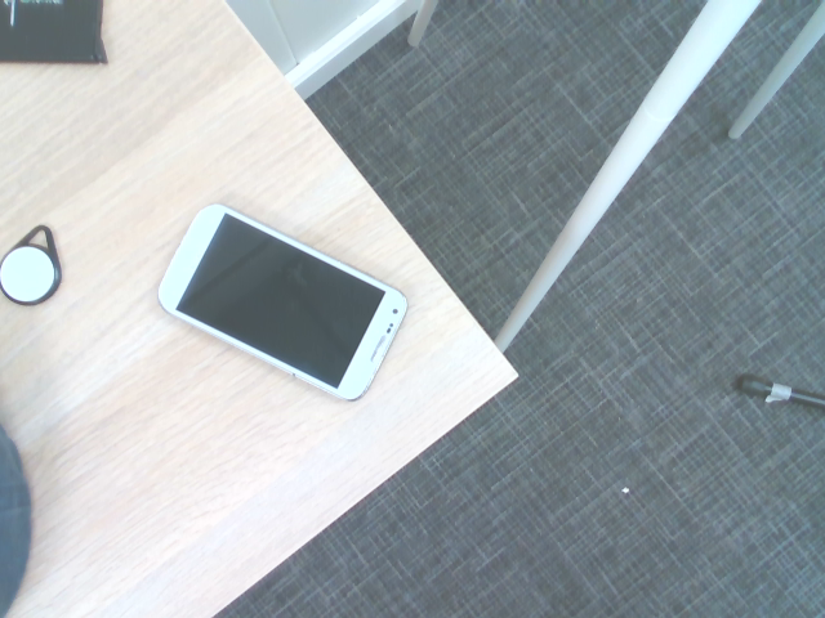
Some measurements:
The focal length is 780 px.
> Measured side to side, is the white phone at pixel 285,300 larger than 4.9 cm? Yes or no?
Yes
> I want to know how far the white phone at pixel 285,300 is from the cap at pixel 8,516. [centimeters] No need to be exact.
They're about 17 cm apart.
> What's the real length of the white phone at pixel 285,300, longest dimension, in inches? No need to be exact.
5 in.
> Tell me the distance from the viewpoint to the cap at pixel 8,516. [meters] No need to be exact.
0.39 m or so.
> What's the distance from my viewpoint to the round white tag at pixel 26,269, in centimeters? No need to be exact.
41 cm or so.
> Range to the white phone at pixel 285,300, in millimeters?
I'd say 406 mm.
